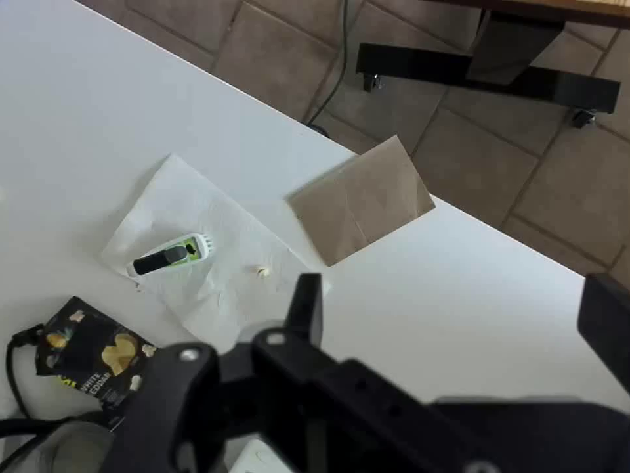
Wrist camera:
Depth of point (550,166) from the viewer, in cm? 124.0 cm.
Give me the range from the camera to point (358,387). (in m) 0.089 m.
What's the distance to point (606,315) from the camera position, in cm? 13.7 cm.
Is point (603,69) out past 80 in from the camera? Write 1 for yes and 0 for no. 0
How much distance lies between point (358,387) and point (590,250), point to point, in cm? 137.9 cm.
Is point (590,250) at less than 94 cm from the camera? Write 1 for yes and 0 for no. 0
